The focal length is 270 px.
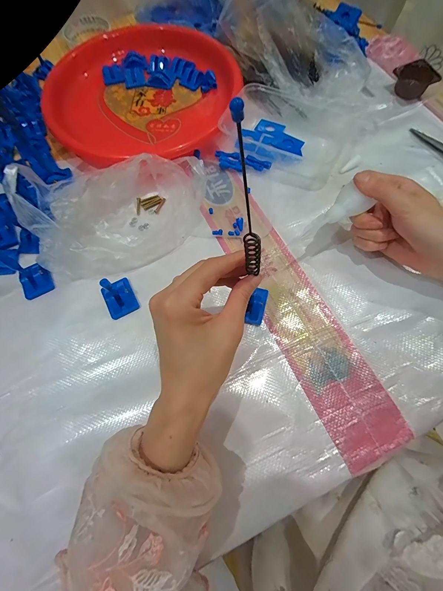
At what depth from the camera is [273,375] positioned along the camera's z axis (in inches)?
11.30

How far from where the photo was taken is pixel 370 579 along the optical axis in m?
0.243

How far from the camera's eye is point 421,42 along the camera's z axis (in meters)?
0.910

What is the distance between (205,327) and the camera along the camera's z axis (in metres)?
0.206

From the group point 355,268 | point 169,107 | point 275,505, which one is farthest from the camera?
point 169,107

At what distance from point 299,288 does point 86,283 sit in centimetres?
26.2

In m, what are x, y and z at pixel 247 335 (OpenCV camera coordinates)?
(0.029, 0.045, 0.306)

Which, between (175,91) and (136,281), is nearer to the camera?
(136,281)

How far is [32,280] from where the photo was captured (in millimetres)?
323

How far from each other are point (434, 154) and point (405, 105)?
0.109 m

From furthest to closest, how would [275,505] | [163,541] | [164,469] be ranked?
[275,505] → [164,469] → [163,541]

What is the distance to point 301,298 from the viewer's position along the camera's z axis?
31.5 cm

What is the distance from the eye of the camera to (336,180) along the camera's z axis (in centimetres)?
37.3

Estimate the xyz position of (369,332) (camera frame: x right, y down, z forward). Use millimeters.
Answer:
(167, 41, 301)

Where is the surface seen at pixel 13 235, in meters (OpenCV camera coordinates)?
(-0.277, -0.080, 0.356)

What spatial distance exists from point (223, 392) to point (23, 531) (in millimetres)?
219

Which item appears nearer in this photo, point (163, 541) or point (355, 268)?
point (163, 541)

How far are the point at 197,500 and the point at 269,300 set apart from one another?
0.667ft

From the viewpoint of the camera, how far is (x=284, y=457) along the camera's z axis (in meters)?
0.257

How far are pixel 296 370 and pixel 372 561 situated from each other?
184mm

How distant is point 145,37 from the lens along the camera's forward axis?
1.541 feet

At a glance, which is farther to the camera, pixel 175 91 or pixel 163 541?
pixel 175 91

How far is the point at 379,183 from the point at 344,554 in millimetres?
375
